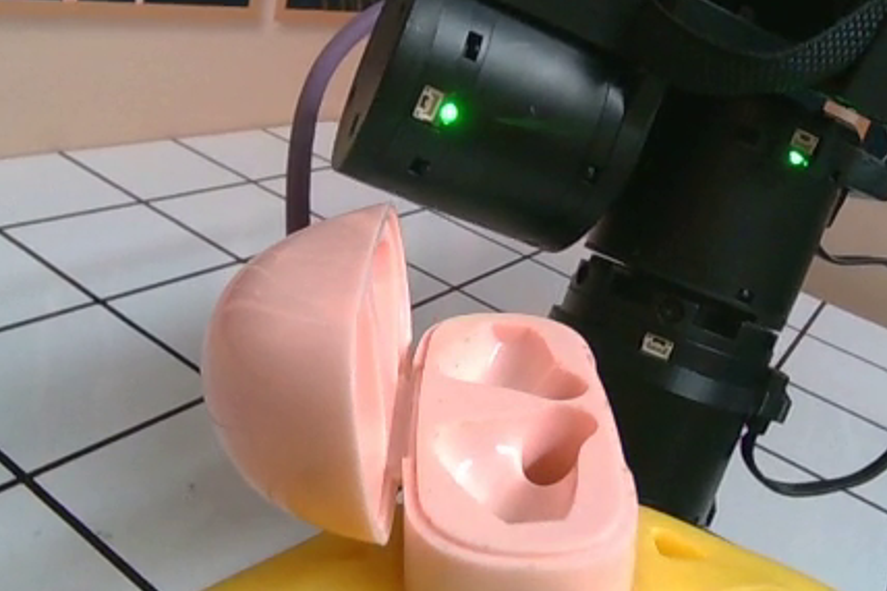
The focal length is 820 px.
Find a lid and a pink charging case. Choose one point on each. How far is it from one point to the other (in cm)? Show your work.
Lid: pixel (307, 343), depth ≈ 6.5 cm
Pink charging case: pixel (492, 430), depth ≈ 7.9 cm
Offset in the image plane ≈ 1.8 cm
Depth offset = 7.9 - 6.5 = 1.4 cm
Distance = √(offset in the image plane² + depth offset²) = √(1.8² + 1.4²) = 2.3 cm
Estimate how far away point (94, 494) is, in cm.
31.5
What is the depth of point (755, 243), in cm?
19.4
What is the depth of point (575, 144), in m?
0.179
